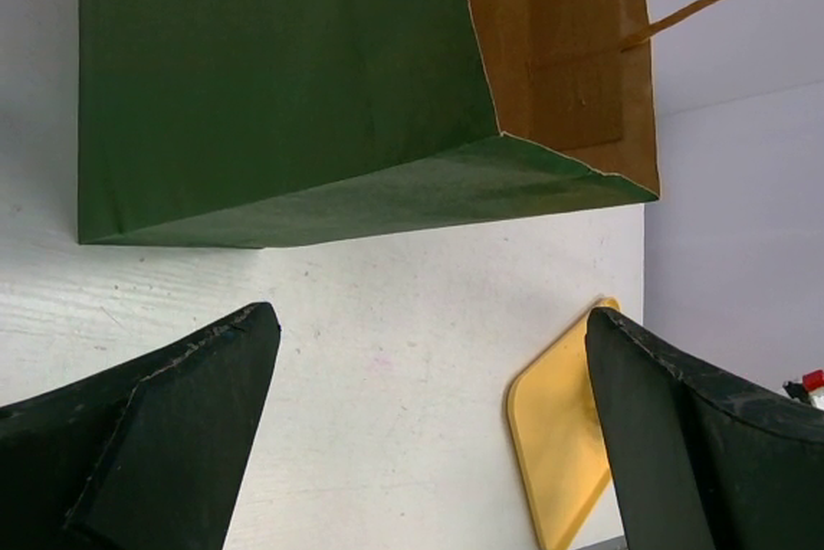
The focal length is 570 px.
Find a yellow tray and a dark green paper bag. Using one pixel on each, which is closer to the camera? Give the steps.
Yellow tray: pixel (554, 422), depth ≈ 66.2 cm
Dark green paper bag: pixel (285, 75), depth ≈ 17.8 cm
Compare the depths: 17.8 < 66.2
Answer: dark green paper bag
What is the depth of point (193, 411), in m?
0.103
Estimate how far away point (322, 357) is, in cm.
41.9
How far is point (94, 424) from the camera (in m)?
0.075
